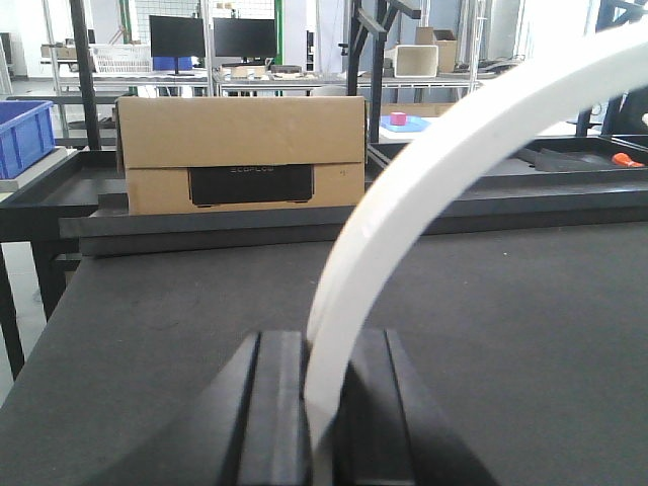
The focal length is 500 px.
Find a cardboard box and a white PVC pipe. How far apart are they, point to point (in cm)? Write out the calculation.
Cardboard box: at (238, 152), depth ≈ 93.0 cm
White PVC pipe: at (377, 203), depth ≈ 8.5 cm
Difference across the image ≈ 19.6 cm
Depth difference = 93.0 - 8.5 = 84.5 cm
Distance = sqrt(difference across the image^2 + depth difference^2) = sqrt(19.6^2 + 84.5^2) = 86.7 cm
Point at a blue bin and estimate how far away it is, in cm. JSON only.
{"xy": [22, 137], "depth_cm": 145.3}
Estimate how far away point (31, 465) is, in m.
0.49
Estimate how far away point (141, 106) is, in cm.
87.8
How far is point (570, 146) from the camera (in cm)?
190.9
